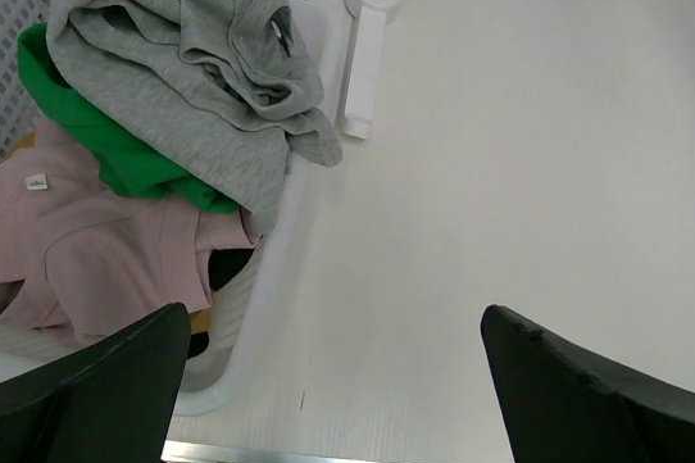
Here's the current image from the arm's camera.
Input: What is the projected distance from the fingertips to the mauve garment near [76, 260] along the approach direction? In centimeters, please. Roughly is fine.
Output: 11cm
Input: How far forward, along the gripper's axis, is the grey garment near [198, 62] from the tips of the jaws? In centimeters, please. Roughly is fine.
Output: 22cm
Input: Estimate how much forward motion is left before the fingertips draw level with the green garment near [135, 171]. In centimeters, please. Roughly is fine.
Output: 15cm
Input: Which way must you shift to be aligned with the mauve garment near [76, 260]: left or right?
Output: left
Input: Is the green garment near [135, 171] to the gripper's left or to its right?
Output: left
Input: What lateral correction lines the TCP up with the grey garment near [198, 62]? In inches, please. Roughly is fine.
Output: left 4in
